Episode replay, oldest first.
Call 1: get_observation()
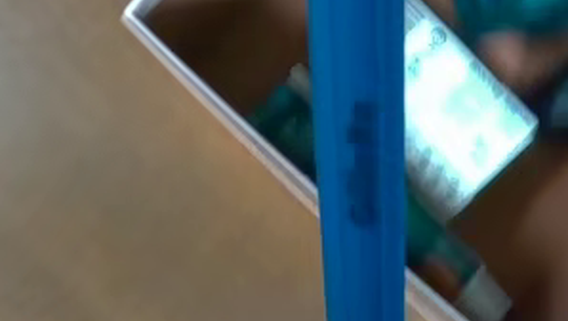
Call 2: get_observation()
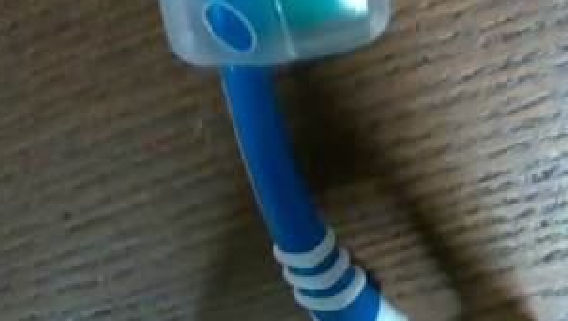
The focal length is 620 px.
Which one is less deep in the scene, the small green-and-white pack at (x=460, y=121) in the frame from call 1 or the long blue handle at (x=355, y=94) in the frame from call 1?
the long blue handle
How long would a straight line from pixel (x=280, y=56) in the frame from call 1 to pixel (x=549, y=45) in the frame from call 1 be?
13.0 centimetres
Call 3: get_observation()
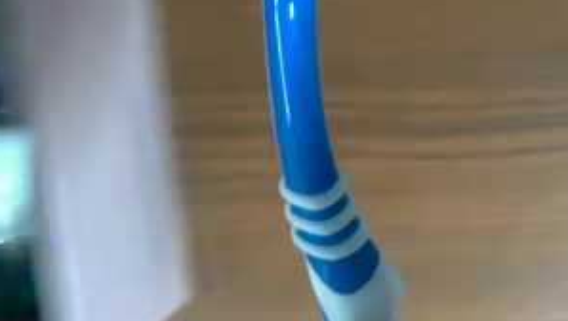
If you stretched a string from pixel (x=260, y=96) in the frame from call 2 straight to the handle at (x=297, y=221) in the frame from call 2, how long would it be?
1.7 centimetres
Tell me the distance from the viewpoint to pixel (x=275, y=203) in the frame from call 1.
29.7 centimetres
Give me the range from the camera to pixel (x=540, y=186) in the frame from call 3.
24.1 centimetres
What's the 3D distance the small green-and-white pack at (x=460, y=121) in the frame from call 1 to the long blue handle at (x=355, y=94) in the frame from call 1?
20.8 centimetres
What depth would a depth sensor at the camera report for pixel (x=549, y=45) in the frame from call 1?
28.6 centimetres
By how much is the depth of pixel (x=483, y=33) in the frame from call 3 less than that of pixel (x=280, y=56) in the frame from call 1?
5.9 centimetres
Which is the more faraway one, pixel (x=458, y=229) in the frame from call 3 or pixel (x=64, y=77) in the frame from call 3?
pixel (x=458, y=229) in the frame from call 3
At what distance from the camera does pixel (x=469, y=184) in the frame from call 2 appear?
8.4 centimetres
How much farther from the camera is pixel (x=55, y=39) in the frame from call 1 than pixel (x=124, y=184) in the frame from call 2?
21.8 centimetres
